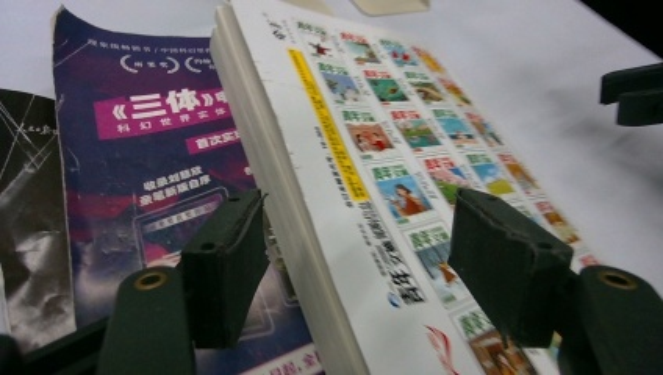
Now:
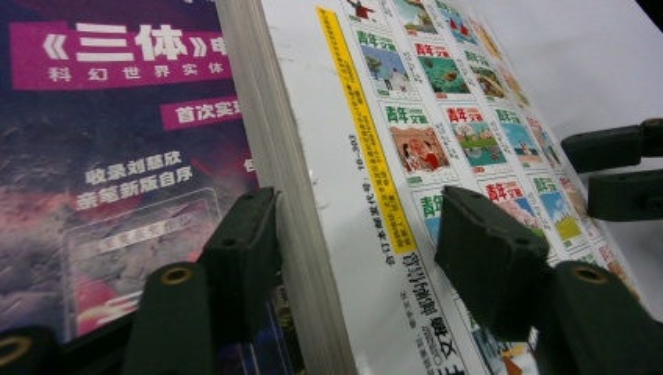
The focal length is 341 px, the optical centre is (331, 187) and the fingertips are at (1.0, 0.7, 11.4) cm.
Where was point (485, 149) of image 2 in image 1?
[423, 136]
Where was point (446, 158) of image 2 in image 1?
[390, 143]
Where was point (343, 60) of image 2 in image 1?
[308, 80]
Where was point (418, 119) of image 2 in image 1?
[367, 119]
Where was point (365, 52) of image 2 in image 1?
[324, 76]
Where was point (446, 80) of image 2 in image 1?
[389, 93]
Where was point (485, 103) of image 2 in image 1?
[422, 106]
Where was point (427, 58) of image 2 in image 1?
[373, 79]
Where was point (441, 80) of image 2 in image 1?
[385, 93]
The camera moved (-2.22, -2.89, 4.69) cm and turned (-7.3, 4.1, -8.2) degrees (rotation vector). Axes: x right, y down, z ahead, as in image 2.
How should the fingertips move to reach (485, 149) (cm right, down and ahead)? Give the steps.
Match in image 1: (423, 136)
Lens distortion: small
Without the rotation = (423, 136) rotated by (7.3, -4.1, 8.2) degrees = (409, 104)
Disparity in x = 409 − 485 = -76 px
Pixels from centre = 409 − 331 = 78 px
Depth = (focal length × move right − pixels from centre × move ahead) ÷ disparity = (341 × (-2.22) − 78 × 4.69) ÷ (-76) = (-757.02 − 365.82) ÷ (-76) = -1122.84 ÷ (-76) = 14.8 cm
Right of the camera = (x − centre x) × depth ÷ focal length = (485 − 331) × 14.8 ÷ 341 = 6.7 cm
Down from the camera = (y − centre y) × depth ÷ focal length = (149 − 187) × 14.8 ÷ 341 = -1.6 cm
From the fingertips = (right, down, depth) − fingertips = (6.7, -1.6, 14.8) − (1.0, 0.7, 11.4) = (5.7, -2.3, 3.4) cm
Is that point where the fingertips would close? no
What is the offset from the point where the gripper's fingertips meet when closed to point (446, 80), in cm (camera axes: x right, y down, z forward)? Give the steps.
Match in image 1: (389, 93)
Lens distortion: small
Without the rotation = (389, 93) rotated by (7.3, -4.1, 8.2) degrees = (382, 54)
Disparity in x = 382 − 446 = -64 px
Pixels from centre = 382 − 331 = 51 px
Depth = (focal length × move right − pixels from centre × move ahead) ÷ disparity = (341 × (-2.22) − 51 × 4.69) ÷ (-64) = (-757.02 − 239.19) ÷ (-64) = -996.21 ÷ (-64) = 15.6 cm
Right of the camera = (x − centre x) × depth ÷ focal length = (446 − 331) × 15.6 ÷ 341 = 5.3 cm
Down from the camera = (y − centre y) × depth ÷ focal length = (80 − 187) × 15.6 ÷ 341 = -4.9 cm
From the fingertips = (right, down, depth) − fingertips = (5.3, -4.9, 15.6) − (1.0, 0.7, 11.4) = (4.3, -5.6, 4.2) cm
Is that point where the fingertips would close? no
